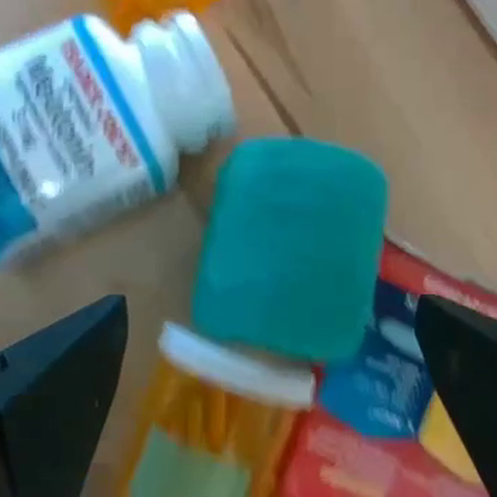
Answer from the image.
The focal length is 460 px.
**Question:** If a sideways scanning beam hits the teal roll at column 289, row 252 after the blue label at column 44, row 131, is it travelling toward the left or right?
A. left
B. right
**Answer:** B

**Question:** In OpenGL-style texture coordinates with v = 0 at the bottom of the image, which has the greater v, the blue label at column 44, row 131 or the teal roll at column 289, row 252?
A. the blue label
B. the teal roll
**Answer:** A

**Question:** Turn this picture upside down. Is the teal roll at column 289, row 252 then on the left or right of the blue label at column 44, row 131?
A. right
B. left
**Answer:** B

